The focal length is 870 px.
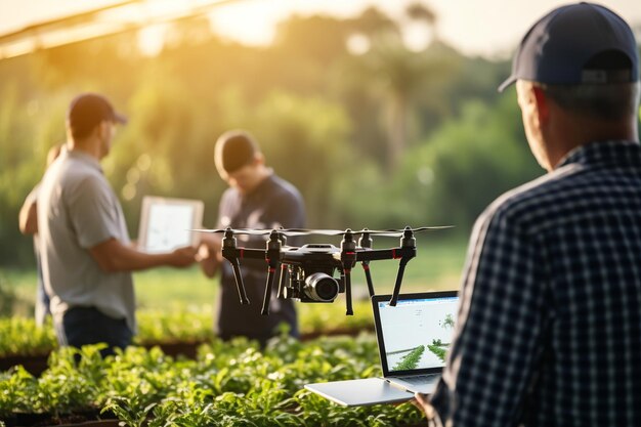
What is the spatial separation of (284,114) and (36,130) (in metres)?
9.71

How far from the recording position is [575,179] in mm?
1463

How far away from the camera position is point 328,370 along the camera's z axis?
3590mm

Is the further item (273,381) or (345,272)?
(273,381)

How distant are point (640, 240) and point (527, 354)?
27 centimetres

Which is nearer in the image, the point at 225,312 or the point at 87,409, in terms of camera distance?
the point at 87,409

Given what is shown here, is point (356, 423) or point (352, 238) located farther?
point (356, 423)

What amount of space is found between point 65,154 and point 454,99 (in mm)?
30133

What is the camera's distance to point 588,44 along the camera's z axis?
1.51 m

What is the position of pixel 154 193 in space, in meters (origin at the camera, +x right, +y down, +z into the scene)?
(-4.77, -0.59, 24.95)

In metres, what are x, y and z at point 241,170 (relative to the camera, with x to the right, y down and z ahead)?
(-0.47, -0.26, 5.16)

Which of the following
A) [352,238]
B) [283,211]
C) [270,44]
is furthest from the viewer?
[270,44]

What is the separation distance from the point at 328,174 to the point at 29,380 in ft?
76.8

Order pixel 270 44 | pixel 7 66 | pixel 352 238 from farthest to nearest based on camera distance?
pixel 270 44
pixel 7 66
pixel 352 238

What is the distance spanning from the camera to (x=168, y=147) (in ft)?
77.9

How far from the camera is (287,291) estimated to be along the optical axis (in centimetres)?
232

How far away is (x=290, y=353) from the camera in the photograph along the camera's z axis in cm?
439

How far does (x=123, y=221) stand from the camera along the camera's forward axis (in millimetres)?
4320

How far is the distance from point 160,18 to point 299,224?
272 centimetres

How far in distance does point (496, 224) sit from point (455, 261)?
29001 mm

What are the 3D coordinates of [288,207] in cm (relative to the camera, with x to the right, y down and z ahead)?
(-19, -4, 512)

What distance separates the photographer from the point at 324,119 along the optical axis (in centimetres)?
2725

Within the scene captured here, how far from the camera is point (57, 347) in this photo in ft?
16.7
